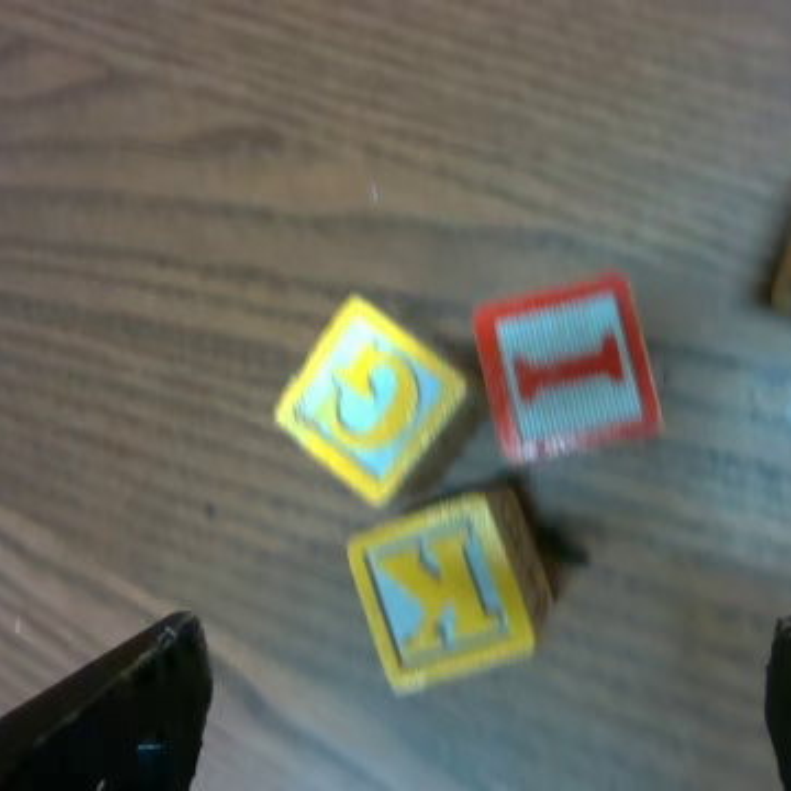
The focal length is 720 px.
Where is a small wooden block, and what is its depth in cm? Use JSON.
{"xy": [449, 570], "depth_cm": 13.1}
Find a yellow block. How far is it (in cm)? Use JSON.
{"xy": [374, 394], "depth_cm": 13.7}
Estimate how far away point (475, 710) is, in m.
0.160
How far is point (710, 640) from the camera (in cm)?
15.0
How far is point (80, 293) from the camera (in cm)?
18.7
